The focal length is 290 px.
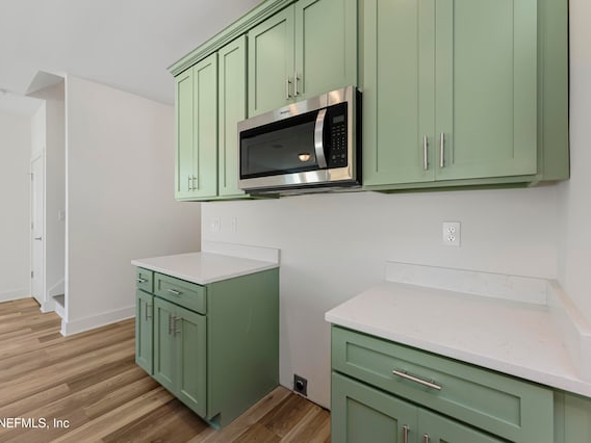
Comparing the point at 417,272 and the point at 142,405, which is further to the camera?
the point at 142,405

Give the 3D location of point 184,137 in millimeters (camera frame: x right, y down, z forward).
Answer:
(-862, -648, 2227)

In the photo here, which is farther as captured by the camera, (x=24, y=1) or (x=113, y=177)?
(x=113, y=177)

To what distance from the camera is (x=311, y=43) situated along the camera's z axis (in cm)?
144

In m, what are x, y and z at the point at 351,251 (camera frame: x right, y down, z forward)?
(0.32, 0.17, 1.68)

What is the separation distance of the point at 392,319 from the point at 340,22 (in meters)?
1.31

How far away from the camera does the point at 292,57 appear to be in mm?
1517

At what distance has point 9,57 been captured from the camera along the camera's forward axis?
250 cm

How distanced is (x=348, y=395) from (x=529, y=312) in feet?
2.40

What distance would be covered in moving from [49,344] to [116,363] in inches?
35.6

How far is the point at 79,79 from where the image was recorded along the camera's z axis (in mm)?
2927

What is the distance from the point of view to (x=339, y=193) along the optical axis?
1.72 meters

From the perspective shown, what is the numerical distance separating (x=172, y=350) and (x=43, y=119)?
3.65m

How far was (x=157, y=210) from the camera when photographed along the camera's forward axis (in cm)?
367

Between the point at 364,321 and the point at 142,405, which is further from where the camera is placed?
the point at 142,405

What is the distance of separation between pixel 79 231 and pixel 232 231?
187cm

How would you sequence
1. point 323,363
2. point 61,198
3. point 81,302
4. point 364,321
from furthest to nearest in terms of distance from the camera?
point 61,198, point 81,302, point 323,363, point 364,321

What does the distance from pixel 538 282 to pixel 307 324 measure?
48.0 inches

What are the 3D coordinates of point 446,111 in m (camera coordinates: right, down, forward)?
(0.55, -0.40, 1.07)

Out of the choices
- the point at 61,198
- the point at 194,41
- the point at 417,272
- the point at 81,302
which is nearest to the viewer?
the point at 417,272

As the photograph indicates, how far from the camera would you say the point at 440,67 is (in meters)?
1.09

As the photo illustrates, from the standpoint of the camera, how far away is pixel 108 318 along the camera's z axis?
10.5 feet

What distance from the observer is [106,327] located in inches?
123
